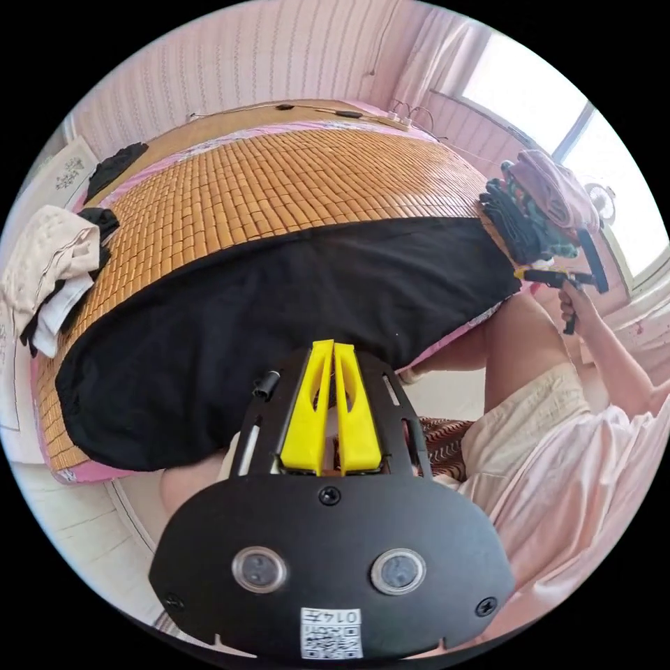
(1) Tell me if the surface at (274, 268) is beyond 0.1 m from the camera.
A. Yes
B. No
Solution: A. Yes
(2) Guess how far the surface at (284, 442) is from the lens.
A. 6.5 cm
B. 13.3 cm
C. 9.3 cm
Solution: A. 6.5 cm
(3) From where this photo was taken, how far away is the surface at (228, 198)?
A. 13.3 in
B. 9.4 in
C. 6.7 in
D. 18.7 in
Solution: A. 13.3 in
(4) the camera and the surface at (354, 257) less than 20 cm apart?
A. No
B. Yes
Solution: A. No
